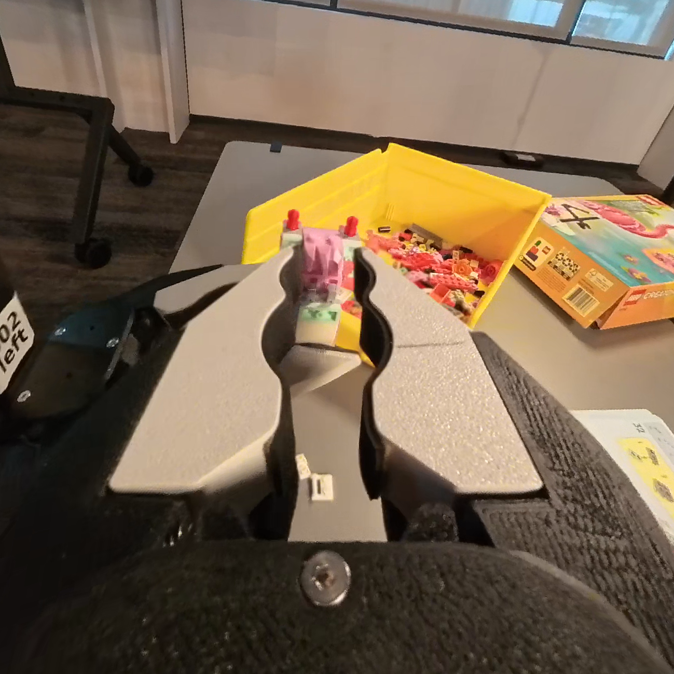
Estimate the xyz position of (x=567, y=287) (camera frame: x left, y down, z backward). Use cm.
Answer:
(-25.8, -6.1, -46.9)

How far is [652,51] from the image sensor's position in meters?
2.64

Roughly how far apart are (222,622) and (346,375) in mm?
325

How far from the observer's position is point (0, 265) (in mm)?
178

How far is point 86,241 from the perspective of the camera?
4.613ft

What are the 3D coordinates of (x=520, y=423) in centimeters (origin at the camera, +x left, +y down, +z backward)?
(-3.2, 1.4, -7.7)

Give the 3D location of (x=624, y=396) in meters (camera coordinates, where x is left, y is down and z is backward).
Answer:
(-0.266, 0.050, -0.401)

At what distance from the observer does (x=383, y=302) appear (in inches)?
4.14

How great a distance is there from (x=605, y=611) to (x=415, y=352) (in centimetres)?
4.9

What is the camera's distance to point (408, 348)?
0.09m

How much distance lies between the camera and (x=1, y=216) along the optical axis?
1623mm

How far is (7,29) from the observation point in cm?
218.2

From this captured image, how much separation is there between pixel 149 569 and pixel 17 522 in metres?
0.03

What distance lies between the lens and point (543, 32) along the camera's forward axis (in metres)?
2.52

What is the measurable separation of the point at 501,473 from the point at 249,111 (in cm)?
308.5

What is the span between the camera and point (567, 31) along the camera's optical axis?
253.2cm

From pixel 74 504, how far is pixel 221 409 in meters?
0.03
